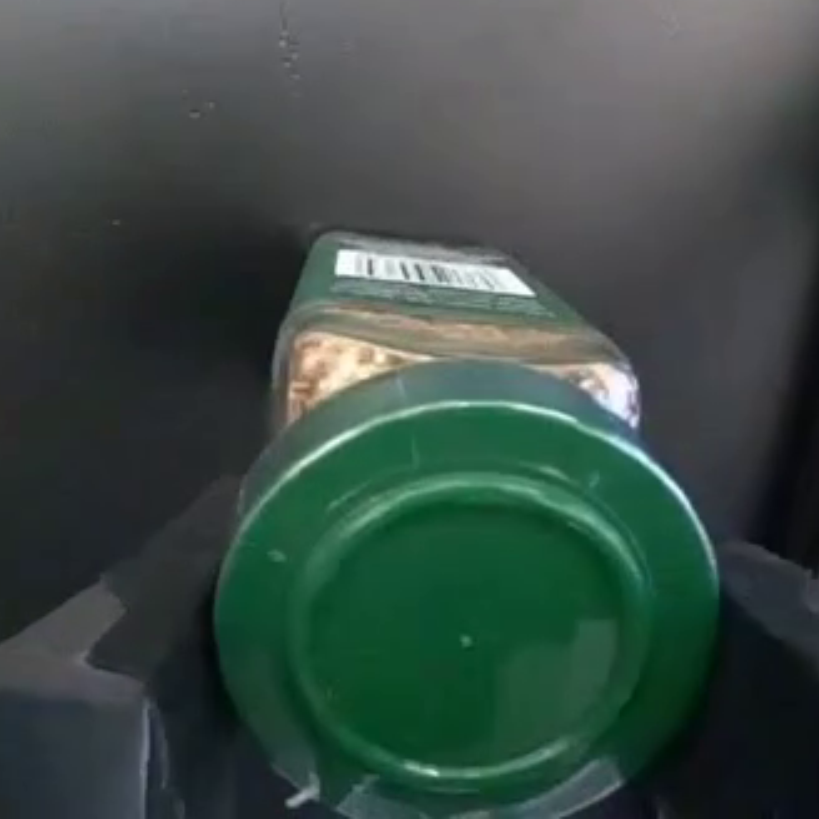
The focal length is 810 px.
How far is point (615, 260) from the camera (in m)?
0.184
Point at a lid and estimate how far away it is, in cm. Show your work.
Location: (465, 620)
Edge pixels: (220, 588), (715, 588)
Apparent span = 715 - 220 = 495 px
True span ≈ 4.4 cm
Distance = focal length × true span / apparent span = 810 × 4.4 / 495 = 7.2 cm
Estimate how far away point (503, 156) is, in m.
0.173
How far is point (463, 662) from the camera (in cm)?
7.3
